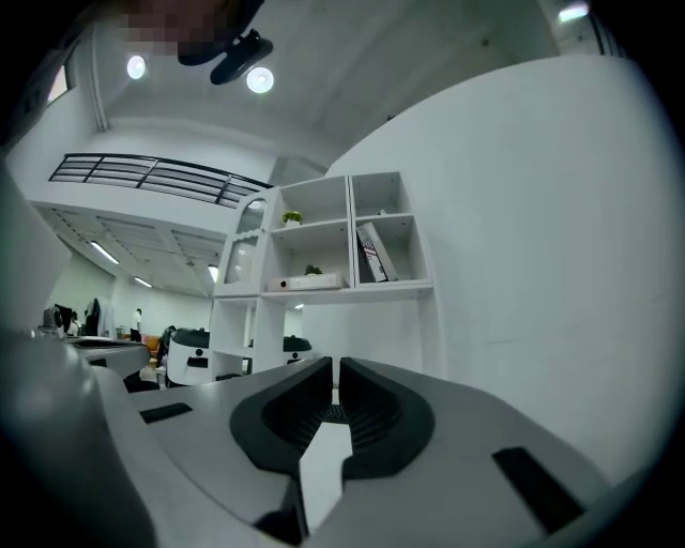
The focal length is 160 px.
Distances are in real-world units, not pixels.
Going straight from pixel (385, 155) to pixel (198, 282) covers four thousand six hundred twenty-four millimetres.
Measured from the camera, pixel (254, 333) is five hundred sixty-six millimetres away.
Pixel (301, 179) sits three thousand five hundred eleven millimetres from the camera.
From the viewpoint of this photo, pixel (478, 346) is five hundred four millimetres away.
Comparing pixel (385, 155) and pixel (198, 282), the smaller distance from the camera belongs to pixel (385, 155).
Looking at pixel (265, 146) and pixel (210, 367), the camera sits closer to pixel (210, 367).
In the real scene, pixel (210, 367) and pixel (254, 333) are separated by three hundred fourteen millimetres, point to point.
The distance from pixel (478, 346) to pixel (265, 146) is four thousand thirty-four millimetres.
